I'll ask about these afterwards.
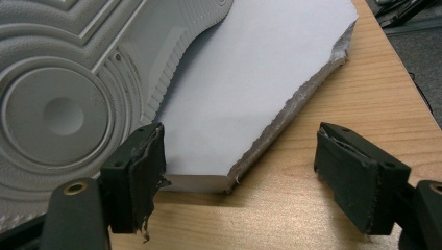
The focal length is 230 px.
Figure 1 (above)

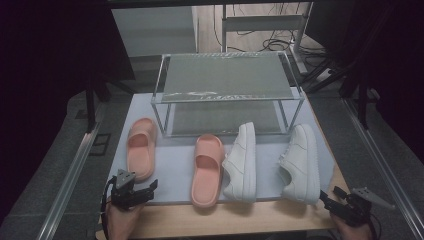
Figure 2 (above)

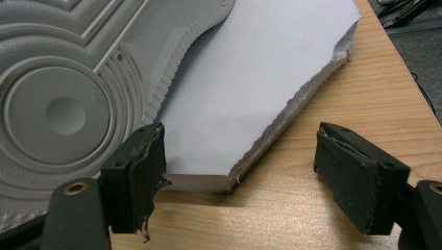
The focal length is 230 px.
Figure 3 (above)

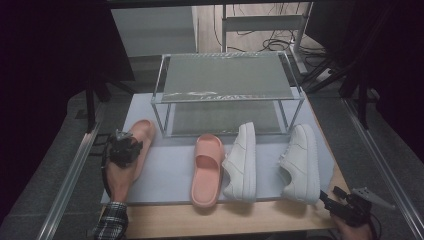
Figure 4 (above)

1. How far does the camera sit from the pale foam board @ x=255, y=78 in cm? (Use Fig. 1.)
Along the camera's viewing axis, the pale foam board @ x=255, y=78 is 13.1 centimeters out.
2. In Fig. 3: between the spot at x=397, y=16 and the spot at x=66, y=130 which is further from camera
Of the spot at x=397, y=16 and the spot at x=66, y=130, the camera is farther from the spot at x=397, y=16.
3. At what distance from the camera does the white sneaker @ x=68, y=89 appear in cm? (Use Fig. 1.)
The camera is separated from the white sneaker @ x=68, y=89 by 8.0 centimeters.
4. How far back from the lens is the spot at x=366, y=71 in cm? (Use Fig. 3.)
The spot at x=366, y=71 lies at roughly 13.5 centimeters from the camera.
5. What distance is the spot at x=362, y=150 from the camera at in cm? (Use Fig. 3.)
The distance from the camera to the spot at x=362, y=150 is 6.8 centimeters.
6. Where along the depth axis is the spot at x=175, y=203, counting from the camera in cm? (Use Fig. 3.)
The picture puts the spot at x=175, y=203 at a depth of 11.7 centimeters.
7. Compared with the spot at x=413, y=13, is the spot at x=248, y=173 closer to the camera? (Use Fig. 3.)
Yes
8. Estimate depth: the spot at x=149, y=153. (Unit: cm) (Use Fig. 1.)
In camera coordinates, the spot at x=149, y=153 has a depth of 7.8 centimeters.
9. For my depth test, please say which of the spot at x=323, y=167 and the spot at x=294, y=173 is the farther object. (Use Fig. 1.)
Measured from the camera, the farther of the spot at x=323, y=167 and the spot at x=294, y=173 is the spot at x=294, y=173.
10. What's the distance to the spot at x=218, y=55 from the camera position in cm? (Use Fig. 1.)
Looking through the camera, the spot at x=218, y=55 is about 15.7 centimeters away.
